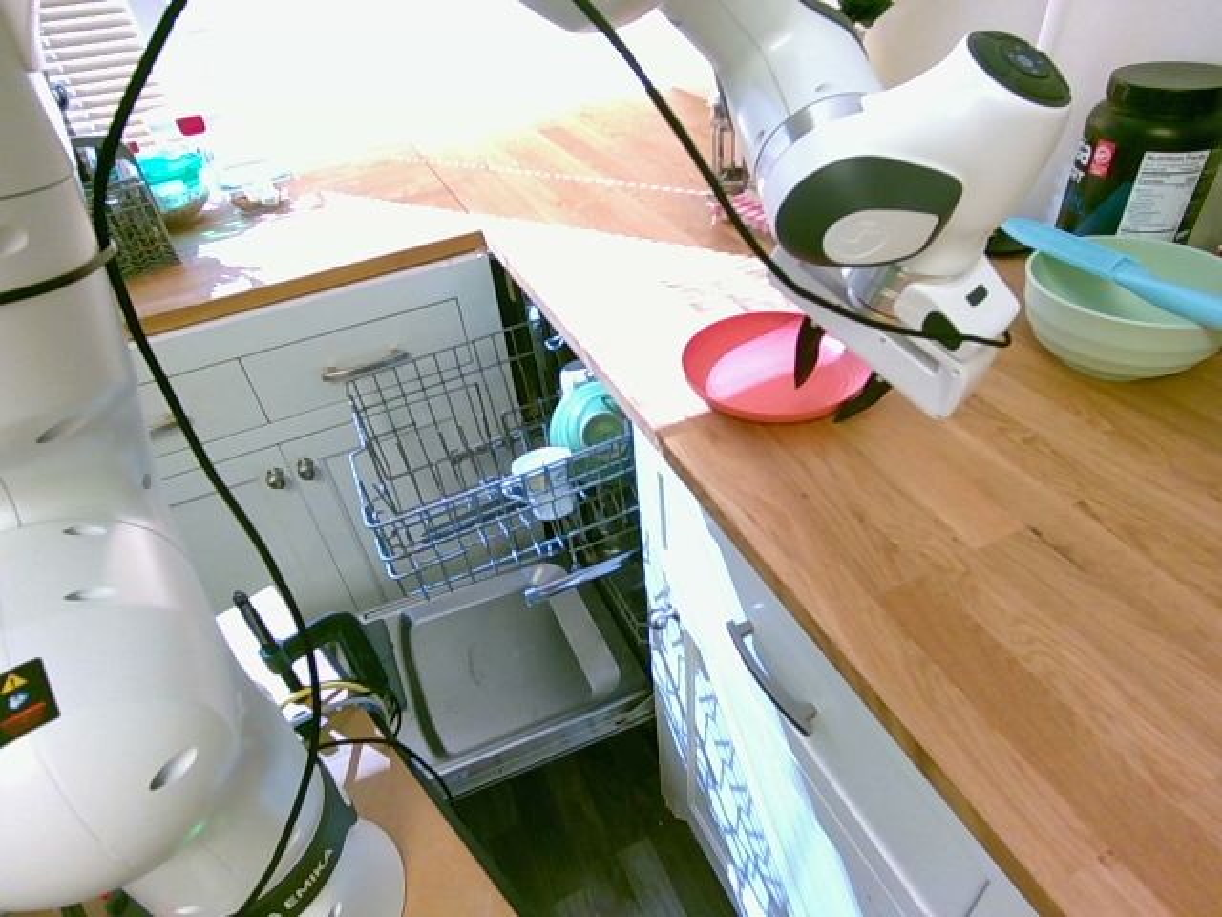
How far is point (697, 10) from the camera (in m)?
0.44
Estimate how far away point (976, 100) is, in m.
0.42
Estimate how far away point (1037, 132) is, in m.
0.43
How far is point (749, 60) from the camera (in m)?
0.48
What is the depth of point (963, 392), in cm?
56.4
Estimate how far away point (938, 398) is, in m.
0.59
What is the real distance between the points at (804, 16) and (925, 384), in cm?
28.2
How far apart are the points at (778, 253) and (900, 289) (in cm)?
13.6
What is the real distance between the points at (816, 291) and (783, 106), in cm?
19.7
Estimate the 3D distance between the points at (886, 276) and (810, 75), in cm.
14.9
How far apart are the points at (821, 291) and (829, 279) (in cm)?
1.3
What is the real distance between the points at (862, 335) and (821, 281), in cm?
5.5
